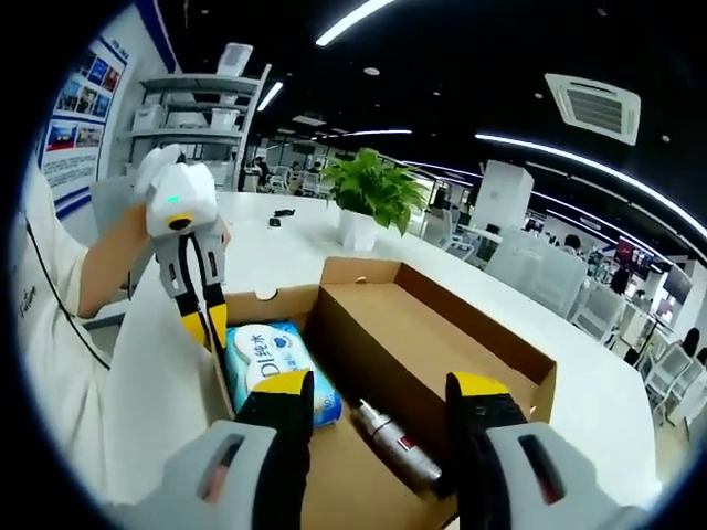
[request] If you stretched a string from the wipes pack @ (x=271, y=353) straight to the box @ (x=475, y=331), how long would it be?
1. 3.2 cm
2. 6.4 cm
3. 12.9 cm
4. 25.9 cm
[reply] 4
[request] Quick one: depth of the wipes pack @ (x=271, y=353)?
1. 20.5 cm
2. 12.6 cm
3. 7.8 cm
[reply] 1
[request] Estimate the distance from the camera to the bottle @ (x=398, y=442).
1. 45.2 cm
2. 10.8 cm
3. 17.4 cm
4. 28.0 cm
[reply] 3
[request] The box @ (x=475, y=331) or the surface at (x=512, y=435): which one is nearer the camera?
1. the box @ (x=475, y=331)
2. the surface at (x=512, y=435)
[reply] 2
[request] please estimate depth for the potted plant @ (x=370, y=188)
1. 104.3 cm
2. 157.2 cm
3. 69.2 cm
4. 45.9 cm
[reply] 3
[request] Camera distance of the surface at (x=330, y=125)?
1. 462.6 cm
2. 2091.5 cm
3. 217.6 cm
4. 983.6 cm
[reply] 1
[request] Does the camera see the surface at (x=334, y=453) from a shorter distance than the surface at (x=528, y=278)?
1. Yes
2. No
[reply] 1
